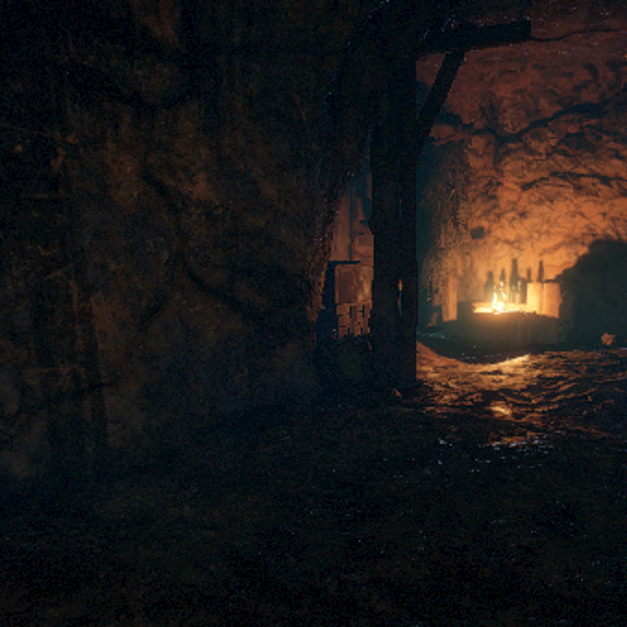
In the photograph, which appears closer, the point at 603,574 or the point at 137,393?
the point at 603,574

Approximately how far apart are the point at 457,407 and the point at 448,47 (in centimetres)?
416

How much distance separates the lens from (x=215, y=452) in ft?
18.2

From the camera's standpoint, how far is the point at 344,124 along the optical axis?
729 cm

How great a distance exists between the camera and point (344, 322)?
35.2ft

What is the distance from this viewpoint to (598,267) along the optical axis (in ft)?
35.7

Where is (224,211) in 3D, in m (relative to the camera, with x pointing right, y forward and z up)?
(-0.92, 6.14, 1.00)

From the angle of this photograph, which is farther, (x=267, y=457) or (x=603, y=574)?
(x=267, y=457)

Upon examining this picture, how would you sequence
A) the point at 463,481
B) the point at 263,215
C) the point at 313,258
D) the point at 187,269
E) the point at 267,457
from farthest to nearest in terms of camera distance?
the point at 313,258
the point at 263,215
the point at 187,269
the point at 267,457
the point at 463,481

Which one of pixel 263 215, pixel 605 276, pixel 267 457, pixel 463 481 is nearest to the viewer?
pixel 463 481

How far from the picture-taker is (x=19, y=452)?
478cm

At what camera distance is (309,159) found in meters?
6.88

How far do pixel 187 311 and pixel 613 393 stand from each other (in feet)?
16.4

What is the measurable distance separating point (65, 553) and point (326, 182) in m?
5.11

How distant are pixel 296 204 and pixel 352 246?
7274mm

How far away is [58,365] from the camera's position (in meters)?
4.86

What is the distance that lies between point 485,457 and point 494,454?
10 centimetres

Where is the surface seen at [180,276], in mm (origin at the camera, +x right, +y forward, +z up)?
(-1348, 5934, 345)

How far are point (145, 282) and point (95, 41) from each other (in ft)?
6.48

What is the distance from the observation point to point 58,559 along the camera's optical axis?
3.45m

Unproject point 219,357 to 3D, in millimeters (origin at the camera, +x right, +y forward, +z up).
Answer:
(-1053, 6451, -512)

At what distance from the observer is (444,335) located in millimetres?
12143

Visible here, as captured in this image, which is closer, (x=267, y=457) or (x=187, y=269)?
(x=267, y=457)
